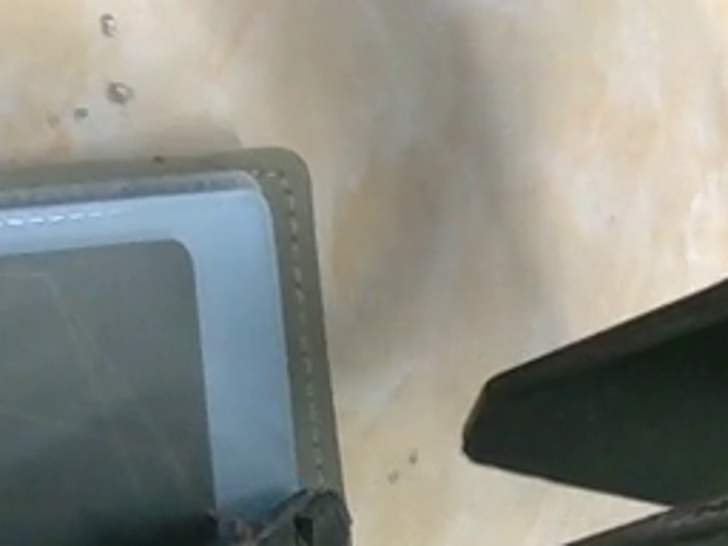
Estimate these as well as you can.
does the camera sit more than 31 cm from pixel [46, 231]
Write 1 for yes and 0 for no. 0
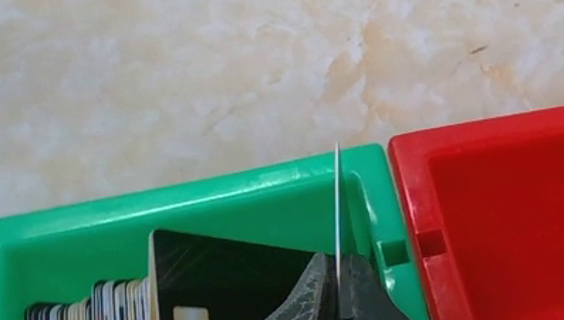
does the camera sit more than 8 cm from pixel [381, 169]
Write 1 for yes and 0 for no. 1
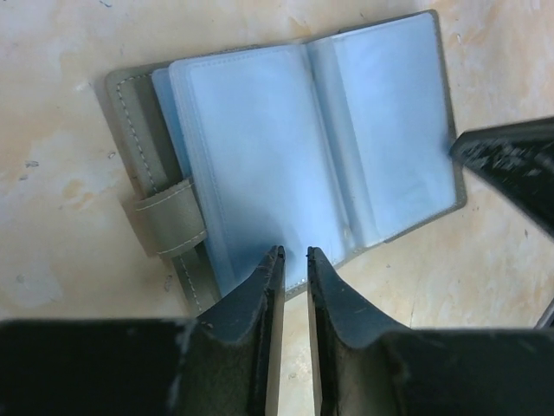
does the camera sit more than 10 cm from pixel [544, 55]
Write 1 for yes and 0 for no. 1
